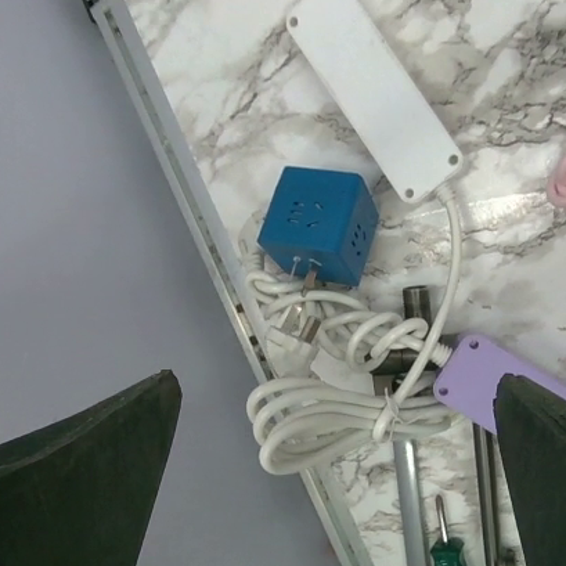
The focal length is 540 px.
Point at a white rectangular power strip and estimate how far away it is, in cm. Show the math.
Pixel: (368, 83)
Endpoints: (342, 109), (403, 68)
Size in pixels = √((403 - 342)² + (109 - 68)²) = 73 px
True size ≈ 4.8 cm
Depth = focal length × true size / size in pixels = 540 × 4.8 / 73 = 35.5 cm
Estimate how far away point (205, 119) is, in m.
0.445
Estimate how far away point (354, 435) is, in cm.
34.3
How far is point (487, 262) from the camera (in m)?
0.387
